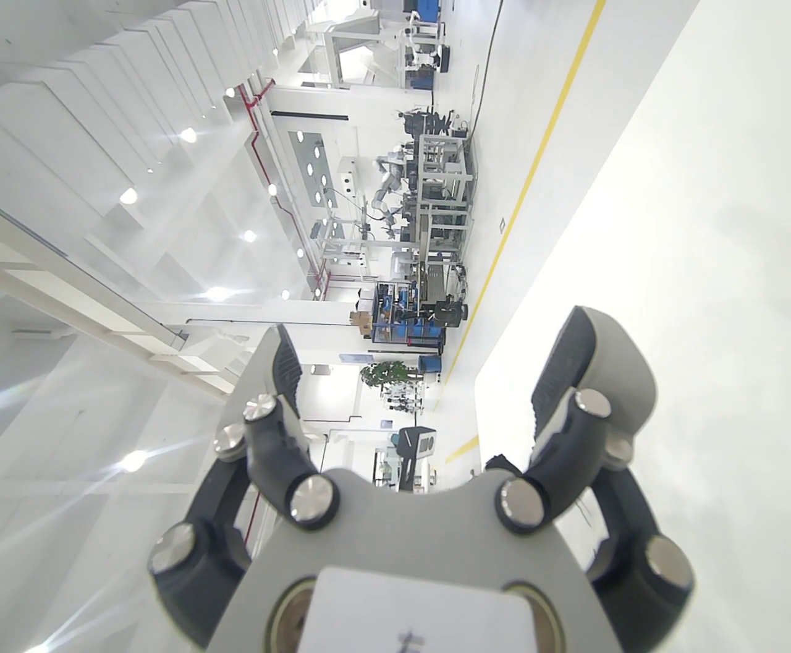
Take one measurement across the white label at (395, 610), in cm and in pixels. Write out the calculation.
Real size ≈ 3.5 cm
Edge pixels: (308, 610), (532, 610)
Apparent size = 532 − 308 = 224 px
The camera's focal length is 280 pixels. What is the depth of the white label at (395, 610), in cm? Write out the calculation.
Depth = focal length × real size / apparent size = 280 × 3.5 / 224 = 4.4 cm
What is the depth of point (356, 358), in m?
5.714
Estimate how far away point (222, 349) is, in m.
4.914
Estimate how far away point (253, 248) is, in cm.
618.1
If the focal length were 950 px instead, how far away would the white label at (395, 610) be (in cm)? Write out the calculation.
Depth = focal length × real size / apparent size = 950 × 3.5 / 224 = 14.8 cm
